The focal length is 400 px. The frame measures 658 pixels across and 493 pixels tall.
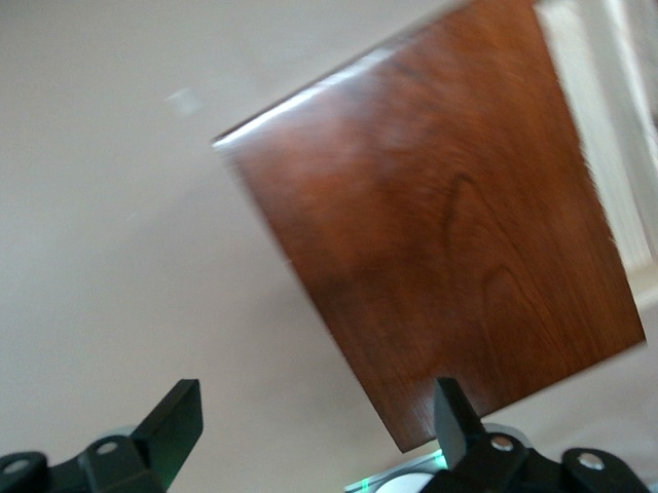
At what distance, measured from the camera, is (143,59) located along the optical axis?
47.8cm

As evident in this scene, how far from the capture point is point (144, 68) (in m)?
0.481

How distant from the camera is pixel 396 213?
0.326 metres

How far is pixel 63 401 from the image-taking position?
60.4 centimetres

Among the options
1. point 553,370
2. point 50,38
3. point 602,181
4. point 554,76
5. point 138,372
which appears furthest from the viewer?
point 138,372

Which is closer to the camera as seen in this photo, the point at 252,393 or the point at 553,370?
the point at 553,370

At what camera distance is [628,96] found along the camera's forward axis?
19.93 inches

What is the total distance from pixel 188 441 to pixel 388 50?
28.1 centimetres

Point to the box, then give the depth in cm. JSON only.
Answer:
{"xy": [443, 237], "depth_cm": 33.3}

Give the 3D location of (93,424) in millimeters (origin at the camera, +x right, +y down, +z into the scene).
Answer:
(-373, 272, 616)

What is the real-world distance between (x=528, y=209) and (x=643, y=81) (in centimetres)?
34.0

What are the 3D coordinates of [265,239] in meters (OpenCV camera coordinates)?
(-0.091, -0.015, 0.545)

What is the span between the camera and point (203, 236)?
0.541 m

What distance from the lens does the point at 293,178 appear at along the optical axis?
316 millimetres

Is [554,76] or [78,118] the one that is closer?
[554,76]

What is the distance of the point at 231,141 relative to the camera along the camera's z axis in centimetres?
30.7

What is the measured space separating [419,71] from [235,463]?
0.634 metres

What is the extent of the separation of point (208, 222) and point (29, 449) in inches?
18.83
